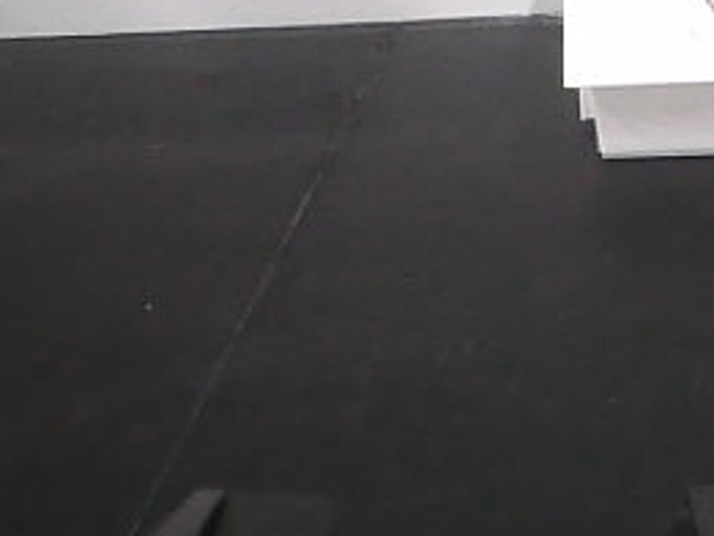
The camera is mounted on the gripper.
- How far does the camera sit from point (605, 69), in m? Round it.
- 0.64 m
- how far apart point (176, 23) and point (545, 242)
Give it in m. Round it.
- 0.39 m
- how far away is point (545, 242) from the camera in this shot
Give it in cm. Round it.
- 61 cm
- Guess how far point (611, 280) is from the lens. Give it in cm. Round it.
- 57 cm
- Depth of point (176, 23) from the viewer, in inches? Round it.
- 36 in
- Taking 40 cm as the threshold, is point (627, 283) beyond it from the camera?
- yes
